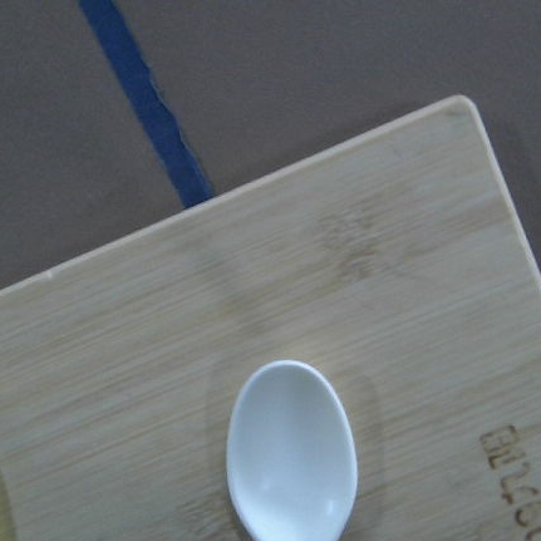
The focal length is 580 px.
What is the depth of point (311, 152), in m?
0.17
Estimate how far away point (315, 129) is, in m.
0.17
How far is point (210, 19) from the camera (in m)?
0.16
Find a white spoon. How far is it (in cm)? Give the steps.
Position in the image: (293, 473)
Edge pixels: (229, 481), (357, 481)
Apparent span = 357 - 229 = 128 px
True span ~ 3.4 cm
Depth = focal length * true span / apparent span = 580 * 3.4 / 128 = 15.4 cm
